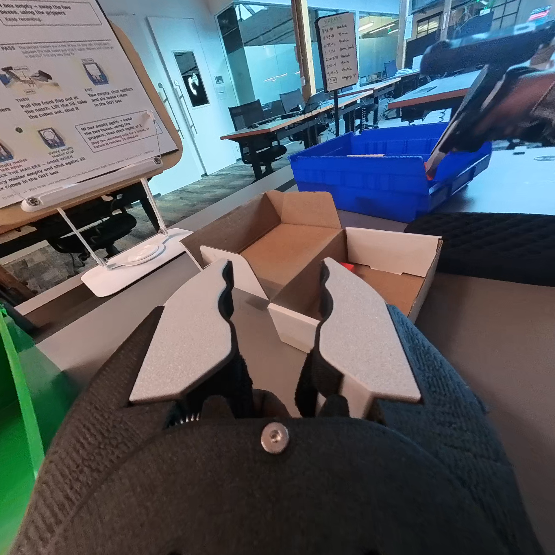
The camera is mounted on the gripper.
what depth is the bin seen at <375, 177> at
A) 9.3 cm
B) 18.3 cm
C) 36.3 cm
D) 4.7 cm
C
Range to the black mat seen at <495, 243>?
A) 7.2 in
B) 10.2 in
B
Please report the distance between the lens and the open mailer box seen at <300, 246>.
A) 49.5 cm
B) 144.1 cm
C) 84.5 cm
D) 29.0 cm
D
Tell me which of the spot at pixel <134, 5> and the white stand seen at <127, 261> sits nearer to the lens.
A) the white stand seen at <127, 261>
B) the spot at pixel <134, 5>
A
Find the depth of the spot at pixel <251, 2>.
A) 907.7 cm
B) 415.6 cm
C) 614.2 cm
B
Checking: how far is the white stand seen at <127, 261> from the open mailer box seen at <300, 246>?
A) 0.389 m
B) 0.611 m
A
